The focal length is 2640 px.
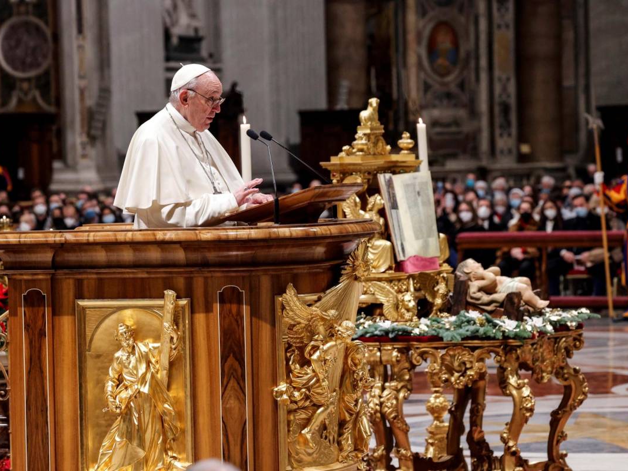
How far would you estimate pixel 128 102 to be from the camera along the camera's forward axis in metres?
48.7

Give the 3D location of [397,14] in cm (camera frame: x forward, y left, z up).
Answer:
(5504, -174, 460)

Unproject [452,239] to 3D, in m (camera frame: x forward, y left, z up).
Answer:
(32.54, -1.70, -0.05)

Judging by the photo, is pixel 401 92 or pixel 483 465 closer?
pixel 483 465

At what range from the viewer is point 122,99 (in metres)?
48.7

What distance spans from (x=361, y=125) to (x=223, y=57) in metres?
33.4

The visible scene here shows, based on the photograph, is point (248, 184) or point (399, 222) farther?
point (399, 222)

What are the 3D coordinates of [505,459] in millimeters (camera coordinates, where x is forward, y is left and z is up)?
(12755, -923, -1081)

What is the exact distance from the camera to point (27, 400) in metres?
8.39

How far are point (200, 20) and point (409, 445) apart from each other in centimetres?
3825

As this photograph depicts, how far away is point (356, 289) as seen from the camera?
357 inches

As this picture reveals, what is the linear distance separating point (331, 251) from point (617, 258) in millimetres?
22423

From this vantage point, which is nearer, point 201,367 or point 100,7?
point 201,367

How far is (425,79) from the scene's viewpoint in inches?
2237

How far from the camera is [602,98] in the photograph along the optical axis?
53.5m

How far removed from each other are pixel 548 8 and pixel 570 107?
3.04 meters

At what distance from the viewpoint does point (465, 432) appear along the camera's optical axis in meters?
15.9

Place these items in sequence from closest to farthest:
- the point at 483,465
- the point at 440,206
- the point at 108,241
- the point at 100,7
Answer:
the point at 108,241
the point at 483,465
the point at 440,206
the point at 100,7

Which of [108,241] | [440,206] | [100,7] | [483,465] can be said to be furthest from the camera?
[100,7]

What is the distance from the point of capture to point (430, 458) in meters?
13.7

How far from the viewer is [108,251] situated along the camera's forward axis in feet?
26.6

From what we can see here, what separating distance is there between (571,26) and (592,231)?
85.9 feet

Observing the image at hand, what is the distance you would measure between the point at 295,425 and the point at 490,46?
1893 inches
